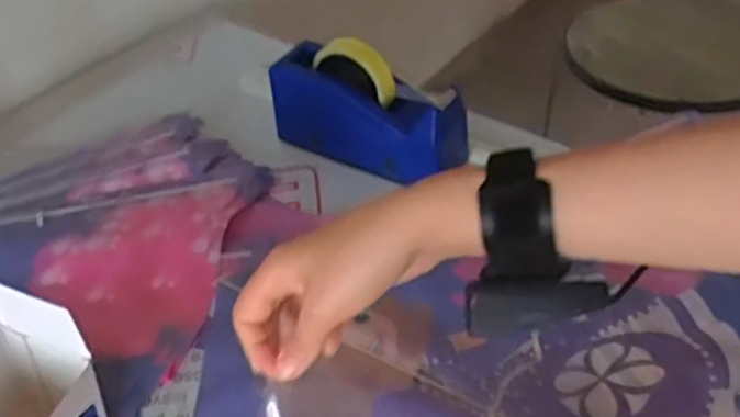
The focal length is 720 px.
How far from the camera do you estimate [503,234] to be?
35.6 centimetres

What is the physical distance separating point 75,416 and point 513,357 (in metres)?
0.33

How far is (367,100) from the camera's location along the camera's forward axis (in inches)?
28.52

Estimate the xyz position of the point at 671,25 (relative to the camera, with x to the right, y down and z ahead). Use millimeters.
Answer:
(439, -267, 1056)

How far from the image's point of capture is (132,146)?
0.78 metres

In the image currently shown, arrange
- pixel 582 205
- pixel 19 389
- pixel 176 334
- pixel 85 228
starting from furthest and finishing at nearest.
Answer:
pixel 85 228 → pixel 176 334 → pixel 19 389 → pixel 582 205

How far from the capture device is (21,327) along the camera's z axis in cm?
48.5

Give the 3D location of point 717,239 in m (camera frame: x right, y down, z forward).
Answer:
(0.159, 0.014, 0.330)

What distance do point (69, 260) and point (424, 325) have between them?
0.33 meters

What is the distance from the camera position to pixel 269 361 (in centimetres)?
40.9

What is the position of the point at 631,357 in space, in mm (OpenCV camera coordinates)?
(205, 117, 568)

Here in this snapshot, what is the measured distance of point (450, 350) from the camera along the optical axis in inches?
23.07

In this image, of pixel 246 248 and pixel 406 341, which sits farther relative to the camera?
pixel 246 248

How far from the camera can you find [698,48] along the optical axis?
102.9 cm

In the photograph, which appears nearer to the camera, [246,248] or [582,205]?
[582,205]

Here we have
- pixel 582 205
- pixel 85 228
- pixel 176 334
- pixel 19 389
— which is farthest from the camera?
pixel 85 228

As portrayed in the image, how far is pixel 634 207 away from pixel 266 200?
0.46 metres

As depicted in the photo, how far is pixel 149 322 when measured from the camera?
64.0cm

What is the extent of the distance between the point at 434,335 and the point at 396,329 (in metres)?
0.03

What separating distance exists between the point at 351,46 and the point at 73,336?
393 mm

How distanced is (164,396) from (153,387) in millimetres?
12

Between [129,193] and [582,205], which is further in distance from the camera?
[129,193]

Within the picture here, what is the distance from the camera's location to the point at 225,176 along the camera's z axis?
2.470 feet
